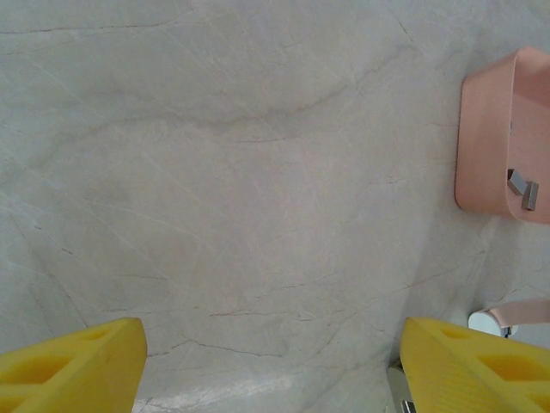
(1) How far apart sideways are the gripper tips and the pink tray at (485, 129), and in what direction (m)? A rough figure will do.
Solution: right by 0.16
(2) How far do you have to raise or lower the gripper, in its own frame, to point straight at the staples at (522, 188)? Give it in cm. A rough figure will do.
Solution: down by 5
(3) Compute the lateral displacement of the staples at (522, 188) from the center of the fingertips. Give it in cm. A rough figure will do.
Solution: right by 24
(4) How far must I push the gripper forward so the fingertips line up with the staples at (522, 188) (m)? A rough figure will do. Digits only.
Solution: 0.22
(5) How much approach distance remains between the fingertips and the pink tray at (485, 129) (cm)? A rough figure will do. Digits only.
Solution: 18
